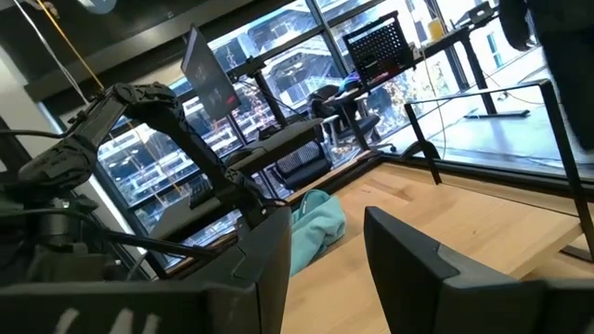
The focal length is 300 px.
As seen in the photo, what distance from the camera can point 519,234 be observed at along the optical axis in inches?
11.44

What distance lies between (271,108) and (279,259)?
5.117ft

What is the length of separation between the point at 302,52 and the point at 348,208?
350.9cm

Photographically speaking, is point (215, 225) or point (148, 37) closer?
point (215, 225)

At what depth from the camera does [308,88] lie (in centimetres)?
388.1

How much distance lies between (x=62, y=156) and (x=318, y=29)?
3.908 metres

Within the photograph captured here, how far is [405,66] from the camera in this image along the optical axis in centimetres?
251.2

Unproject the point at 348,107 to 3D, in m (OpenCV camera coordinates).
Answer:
(0.453, -0.601, 3.014)

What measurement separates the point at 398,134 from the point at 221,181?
343.2cm

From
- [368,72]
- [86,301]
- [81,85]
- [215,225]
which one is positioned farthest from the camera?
[81,85]

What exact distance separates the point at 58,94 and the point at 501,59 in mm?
5184

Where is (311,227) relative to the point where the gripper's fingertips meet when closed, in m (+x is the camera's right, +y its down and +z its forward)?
(0.003, 0.085, 0.403)

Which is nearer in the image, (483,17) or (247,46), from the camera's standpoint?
(483,17)

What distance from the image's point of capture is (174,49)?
11.580ft

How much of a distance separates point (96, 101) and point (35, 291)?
54.1 cm

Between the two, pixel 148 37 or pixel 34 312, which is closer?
pixel 34 312

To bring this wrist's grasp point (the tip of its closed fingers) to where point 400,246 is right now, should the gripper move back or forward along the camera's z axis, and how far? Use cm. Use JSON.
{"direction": "back", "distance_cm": 3.5}

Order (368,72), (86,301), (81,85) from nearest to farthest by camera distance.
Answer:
(86,301), (368,72), (81,85)

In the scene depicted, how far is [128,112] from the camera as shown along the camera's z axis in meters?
0.563

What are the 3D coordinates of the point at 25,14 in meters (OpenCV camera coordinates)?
(-2.878, -1.581, 3.087)

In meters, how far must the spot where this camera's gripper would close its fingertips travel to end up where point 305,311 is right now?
0.271

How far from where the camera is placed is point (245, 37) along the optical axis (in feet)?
12.251

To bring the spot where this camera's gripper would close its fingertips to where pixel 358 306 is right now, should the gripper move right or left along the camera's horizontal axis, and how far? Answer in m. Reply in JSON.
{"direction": "right", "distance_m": 0.046}

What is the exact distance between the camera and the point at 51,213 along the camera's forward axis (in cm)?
32.4

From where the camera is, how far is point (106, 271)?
33.9 cm

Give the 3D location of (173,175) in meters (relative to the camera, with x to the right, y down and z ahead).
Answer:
(-1.603, 0.107, 3.685)

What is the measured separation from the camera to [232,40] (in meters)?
3.697
